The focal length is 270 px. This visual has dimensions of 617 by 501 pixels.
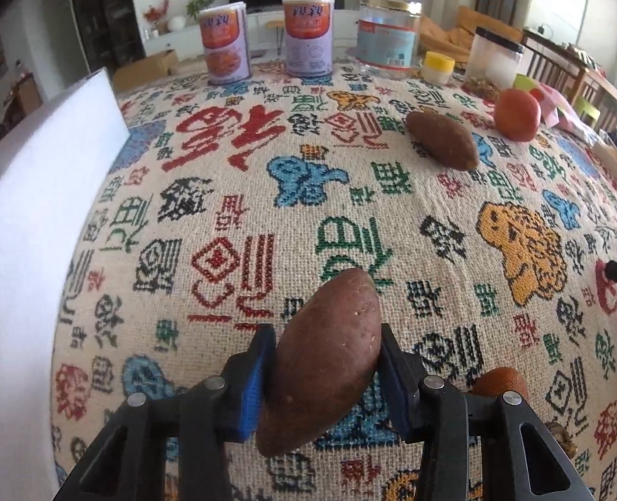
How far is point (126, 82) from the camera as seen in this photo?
1801mm

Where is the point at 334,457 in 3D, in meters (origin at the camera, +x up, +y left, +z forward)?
(-0.095, -0.011, 0.098)

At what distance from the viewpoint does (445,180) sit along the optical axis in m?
0.197

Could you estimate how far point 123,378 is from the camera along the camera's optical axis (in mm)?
117

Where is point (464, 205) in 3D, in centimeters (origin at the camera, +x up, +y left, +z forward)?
(3.5, -11.8, 18.0)

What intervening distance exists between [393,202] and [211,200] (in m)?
0.131

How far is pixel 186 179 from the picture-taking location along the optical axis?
0.668 feet

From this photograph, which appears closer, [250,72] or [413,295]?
[413,295]

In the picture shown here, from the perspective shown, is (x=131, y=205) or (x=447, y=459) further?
(x=131, y=205)

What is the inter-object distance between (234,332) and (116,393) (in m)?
0.085

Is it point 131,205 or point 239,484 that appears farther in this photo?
point 131,205

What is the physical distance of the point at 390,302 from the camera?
141 mm

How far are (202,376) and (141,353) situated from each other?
4.2 centimetres

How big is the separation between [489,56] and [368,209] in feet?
1.204

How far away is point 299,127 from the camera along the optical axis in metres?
0.239

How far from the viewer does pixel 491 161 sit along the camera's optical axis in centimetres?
21.5

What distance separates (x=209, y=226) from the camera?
0.175 meters

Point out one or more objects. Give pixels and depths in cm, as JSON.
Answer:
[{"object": "sweet potato", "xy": [321, 366], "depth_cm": 8.6}]
